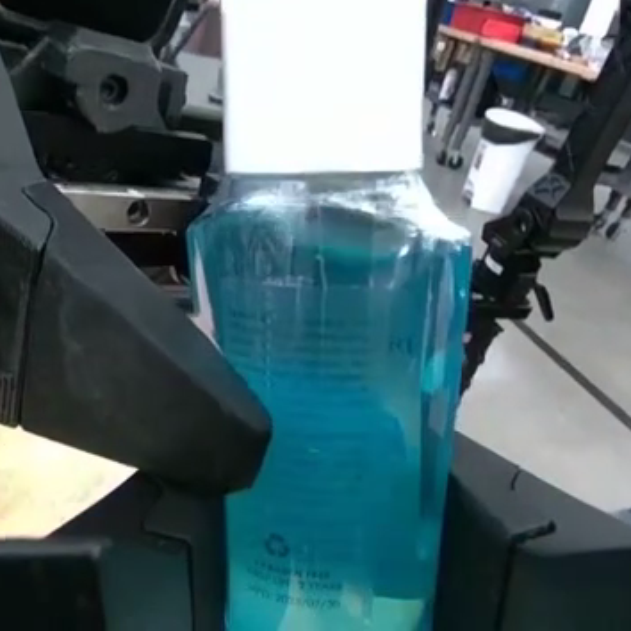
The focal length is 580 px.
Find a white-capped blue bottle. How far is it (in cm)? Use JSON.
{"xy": [328, 250], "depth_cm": 6.2}
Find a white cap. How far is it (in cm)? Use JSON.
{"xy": [325, 45], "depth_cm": 6.7}
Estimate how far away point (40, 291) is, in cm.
7.4
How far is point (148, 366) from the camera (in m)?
0.071
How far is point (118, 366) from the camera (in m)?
0.072
